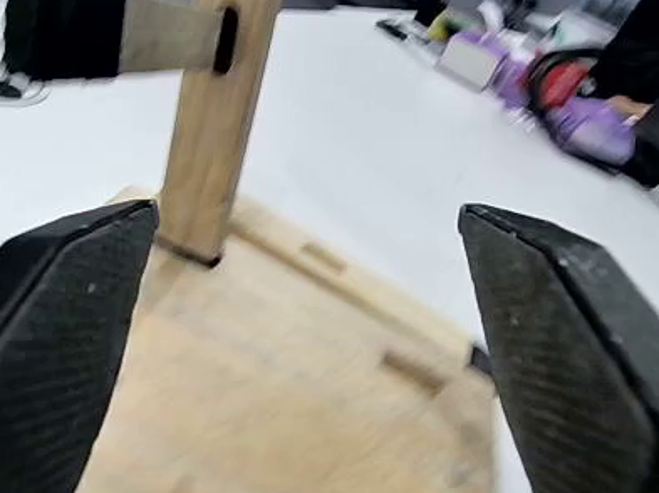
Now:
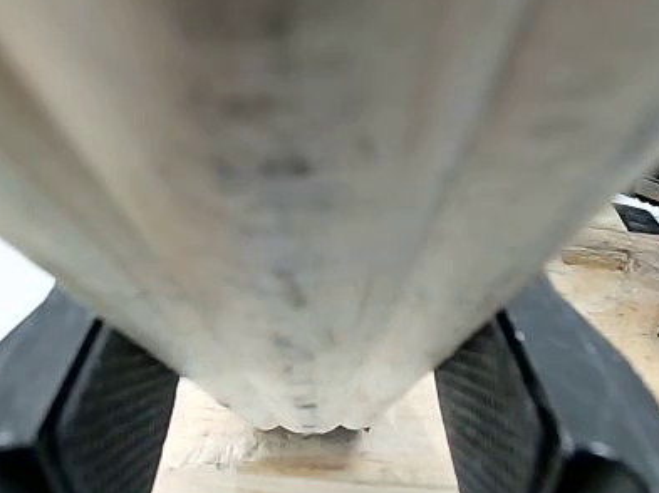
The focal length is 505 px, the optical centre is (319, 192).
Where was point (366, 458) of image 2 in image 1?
hidden
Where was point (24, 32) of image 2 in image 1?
out of view
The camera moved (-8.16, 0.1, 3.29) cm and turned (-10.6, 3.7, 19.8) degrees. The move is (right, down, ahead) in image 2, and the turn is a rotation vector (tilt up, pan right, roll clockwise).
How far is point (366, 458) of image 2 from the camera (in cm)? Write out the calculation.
Same point in image 1: hidden, so can't triangulate
Depth ≈ 13.9 cm
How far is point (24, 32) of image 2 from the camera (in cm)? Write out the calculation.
Same point in image 1: out of view, so can't triangulate
Depth ≈ 3.3 cm
